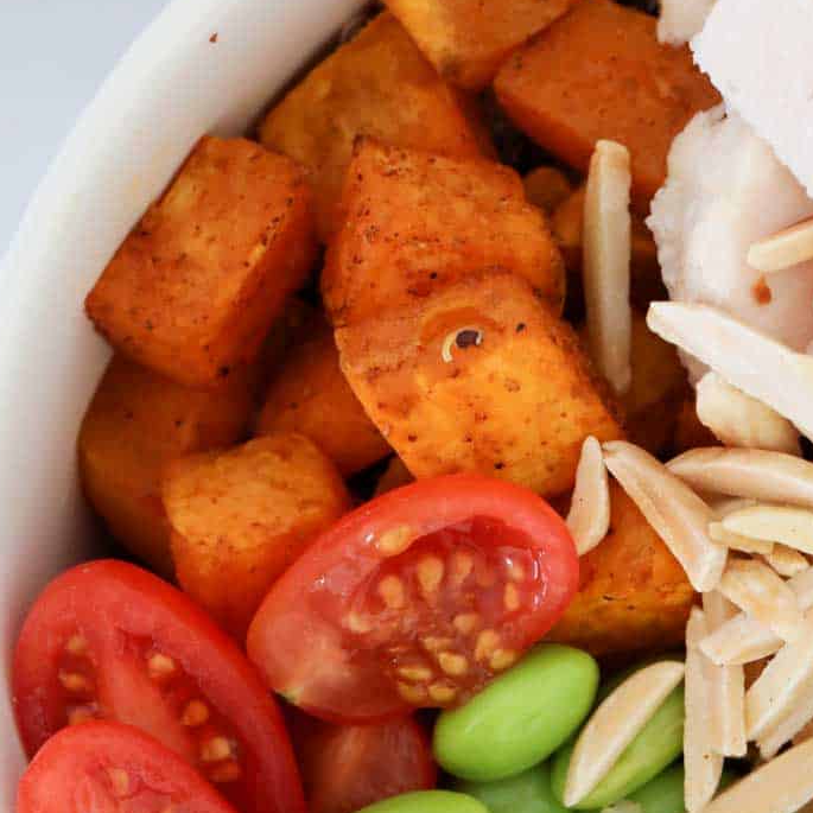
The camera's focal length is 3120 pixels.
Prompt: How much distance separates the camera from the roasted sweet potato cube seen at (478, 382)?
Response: 9.8 inches

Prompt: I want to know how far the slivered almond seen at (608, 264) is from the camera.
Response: 10.3 inches

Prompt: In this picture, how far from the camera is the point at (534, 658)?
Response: 10.0 inches

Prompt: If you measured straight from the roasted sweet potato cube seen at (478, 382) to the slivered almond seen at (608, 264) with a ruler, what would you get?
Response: 0.8 inches

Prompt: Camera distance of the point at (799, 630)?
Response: 10.0 inches

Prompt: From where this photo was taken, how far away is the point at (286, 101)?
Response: 10.4 inches

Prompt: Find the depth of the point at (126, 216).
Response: 10.0 inches

